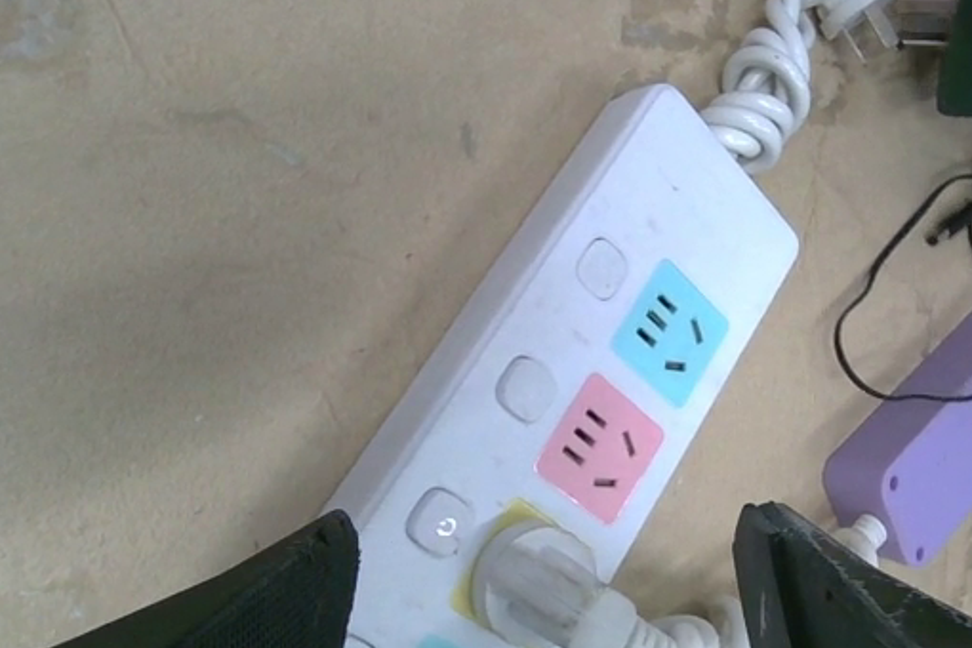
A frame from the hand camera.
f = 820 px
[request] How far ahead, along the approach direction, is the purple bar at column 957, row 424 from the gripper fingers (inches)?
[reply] 5 in
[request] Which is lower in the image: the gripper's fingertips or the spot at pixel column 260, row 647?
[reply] the spot at pixel column 260, row 647
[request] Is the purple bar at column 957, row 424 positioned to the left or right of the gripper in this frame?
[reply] right
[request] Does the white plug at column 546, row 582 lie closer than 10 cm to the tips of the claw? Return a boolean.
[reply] true
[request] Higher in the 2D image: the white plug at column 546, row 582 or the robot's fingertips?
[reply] the robot's fingertips
